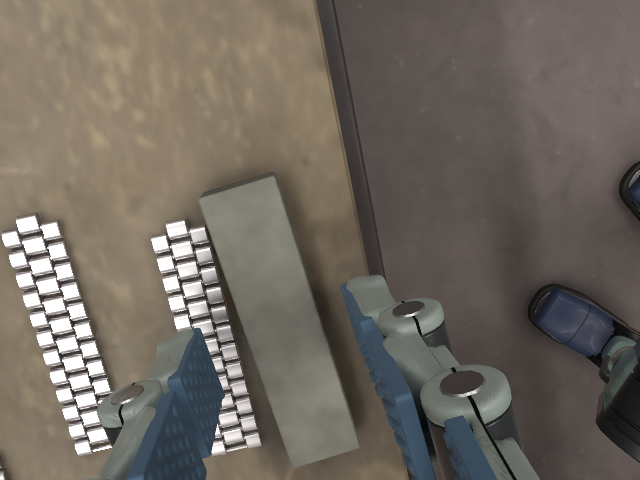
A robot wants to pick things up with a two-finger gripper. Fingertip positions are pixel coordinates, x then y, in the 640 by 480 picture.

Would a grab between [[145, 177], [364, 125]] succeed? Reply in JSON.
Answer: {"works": false, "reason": "slips"}

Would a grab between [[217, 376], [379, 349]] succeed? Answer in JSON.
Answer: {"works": true}

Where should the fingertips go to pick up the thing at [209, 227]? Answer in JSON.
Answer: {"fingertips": [[216, 340], [351, 299]]}

